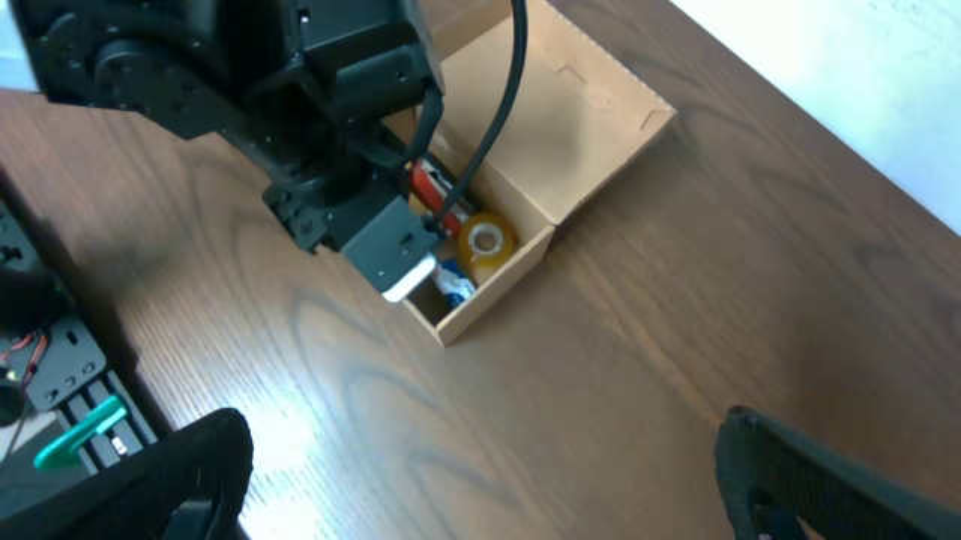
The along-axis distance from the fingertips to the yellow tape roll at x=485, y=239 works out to 39.5 cm.
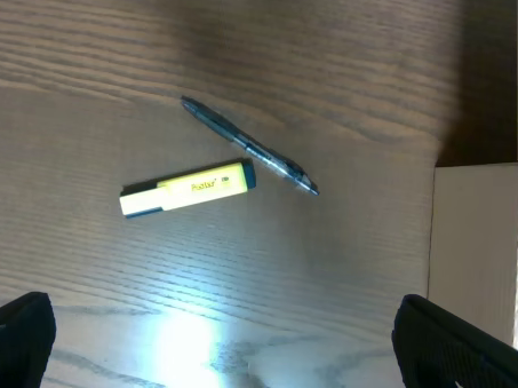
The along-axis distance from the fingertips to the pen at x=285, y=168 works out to 22.5 cm.
